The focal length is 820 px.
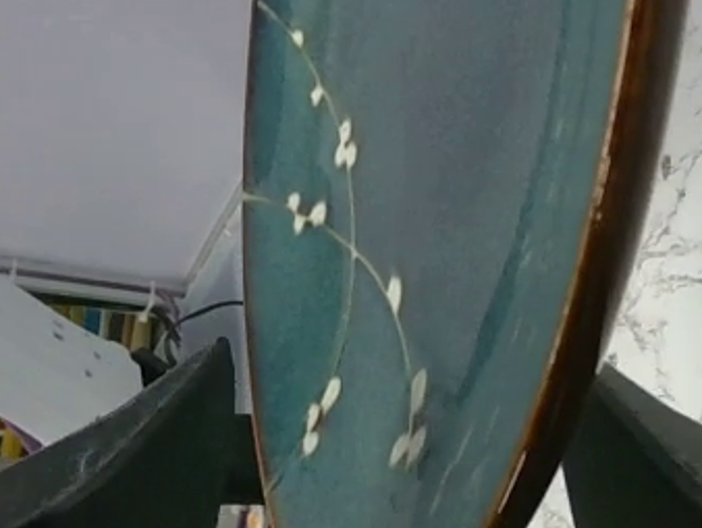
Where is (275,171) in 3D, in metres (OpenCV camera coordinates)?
(-0.021, -0.026, 0.234)

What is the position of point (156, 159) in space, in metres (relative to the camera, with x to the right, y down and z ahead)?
(-0.181, -0.098, 0.773)

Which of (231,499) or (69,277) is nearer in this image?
(231,499)

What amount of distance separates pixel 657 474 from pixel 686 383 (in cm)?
23.0

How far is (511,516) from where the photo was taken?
0.092 metres

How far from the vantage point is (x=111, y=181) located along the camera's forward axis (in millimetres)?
789

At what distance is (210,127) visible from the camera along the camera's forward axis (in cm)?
75.0

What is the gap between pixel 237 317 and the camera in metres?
0.748

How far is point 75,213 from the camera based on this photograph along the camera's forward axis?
2.672 ft

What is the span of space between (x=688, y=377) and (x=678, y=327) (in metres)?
0.020

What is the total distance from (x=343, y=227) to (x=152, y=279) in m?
0.753

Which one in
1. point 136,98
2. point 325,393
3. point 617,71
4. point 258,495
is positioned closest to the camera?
point 617,71

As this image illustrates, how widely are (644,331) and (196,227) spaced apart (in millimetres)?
609

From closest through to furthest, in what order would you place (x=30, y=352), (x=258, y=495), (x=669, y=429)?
(x=669, y=429) < (x=30, y=352) < (x=258, y=495)

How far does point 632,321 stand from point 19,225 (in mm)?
662

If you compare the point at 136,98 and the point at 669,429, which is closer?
the point at 669,429

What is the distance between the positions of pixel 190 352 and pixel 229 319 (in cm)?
11.3

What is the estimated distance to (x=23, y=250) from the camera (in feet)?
2.781

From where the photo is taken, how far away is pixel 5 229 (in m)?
0.818

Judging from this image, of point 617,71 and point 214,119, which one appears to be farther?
point 214,119

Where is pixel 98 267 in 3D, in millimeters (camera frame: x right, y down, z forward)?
(-268, 3, 887)

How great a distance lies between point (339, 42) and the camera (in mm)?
199

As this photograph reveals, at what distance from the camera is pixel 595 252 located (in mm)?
78
